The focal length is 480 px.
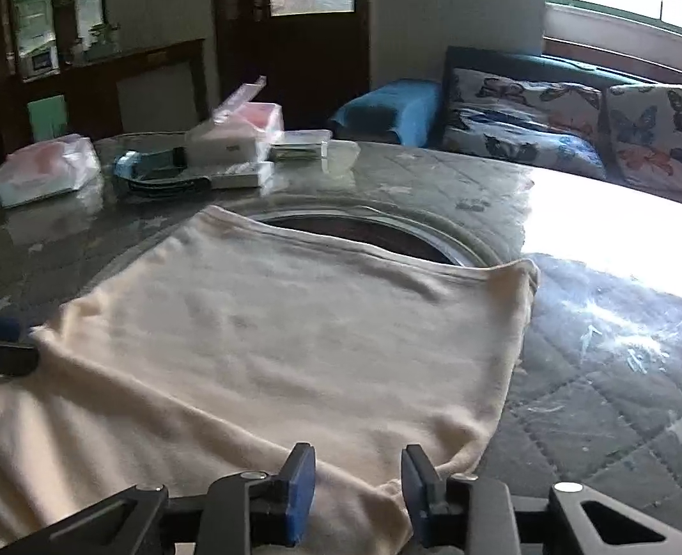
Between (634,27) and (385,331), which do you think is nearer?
(385,331)

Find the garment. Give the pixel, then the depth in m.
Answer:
(280, 345), 0.266 m

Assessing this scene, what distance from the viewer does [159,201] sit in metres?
0.464

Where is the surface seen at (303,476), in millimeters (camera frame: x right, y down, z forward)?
(-9, 47, 106)

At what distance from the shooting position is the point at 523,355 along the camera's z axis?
252mm

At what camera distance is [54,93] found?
2.080 metres

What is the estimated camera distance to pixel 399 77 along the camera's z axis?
2055 mm

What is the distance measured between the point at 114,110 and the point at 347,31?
134.2cm

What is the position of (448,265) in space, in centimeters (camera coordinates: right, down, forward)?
(7.5, -0.9, 33.1)

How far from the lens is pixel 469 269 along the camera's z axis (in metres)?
0.327

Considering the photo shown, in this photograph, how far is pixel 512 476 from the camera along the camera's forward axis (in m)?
0.183

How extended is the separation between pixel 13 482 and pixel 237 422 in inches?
4.57

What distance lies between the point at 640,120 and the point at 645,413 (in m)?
1.795

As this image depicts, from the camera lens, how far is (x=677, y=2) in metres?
1.845

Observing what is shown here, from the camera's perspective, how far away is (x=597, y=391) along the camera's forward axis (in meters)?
0.223

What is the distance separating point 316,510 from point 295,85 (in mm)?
2564

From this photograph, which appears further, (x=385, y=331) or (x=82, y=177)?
(x=82, y=177)

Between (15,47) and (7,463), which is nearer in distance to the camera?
(7,463)
